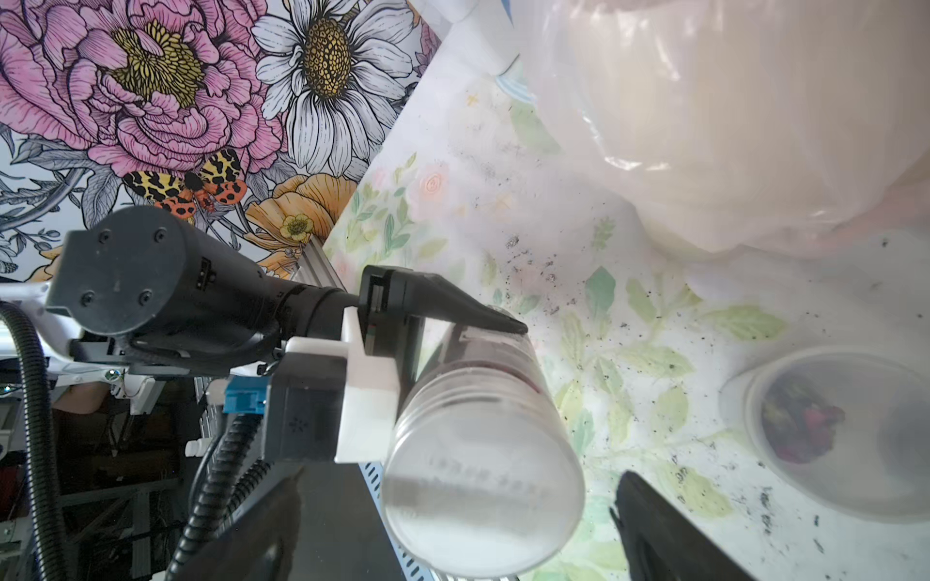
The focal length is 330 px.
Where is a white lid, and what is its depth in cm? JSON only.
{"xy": [482, 489], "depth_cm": 9.8}
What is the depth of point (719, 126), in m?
0.10
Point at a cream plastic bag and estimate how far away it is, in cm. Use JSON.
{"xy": [747, 114], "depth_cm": 9.8}
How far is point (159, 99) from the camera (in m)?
0.44
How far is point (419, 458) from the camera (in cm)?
9.8
